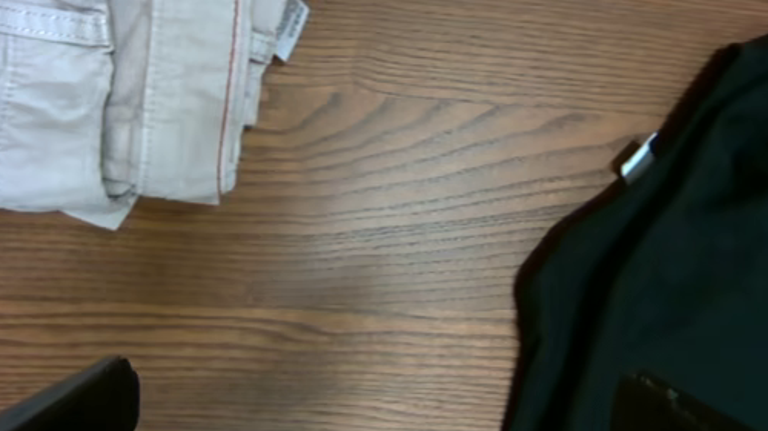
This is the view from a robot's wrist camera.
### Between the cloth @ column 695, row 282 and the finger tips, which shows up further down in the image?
In the image, the finger tips appear further down.

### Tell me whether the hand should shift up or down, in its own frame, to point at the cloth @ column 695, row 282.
Go down.

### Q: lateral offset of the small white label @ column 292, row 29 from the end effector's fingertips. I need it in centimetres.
4.6 centimetres to the left, roughly.

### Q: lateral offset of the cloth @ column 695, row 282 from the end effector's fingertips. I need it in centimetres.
19.3 centimetres to the right, roughly.

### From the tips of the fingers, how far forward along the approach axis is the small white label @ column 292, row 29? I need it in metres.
0.213 metres or so.

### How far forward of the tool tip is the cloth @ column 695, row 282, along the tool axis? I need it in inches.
The cloth @ column 695, row 282: 7.1 inches.

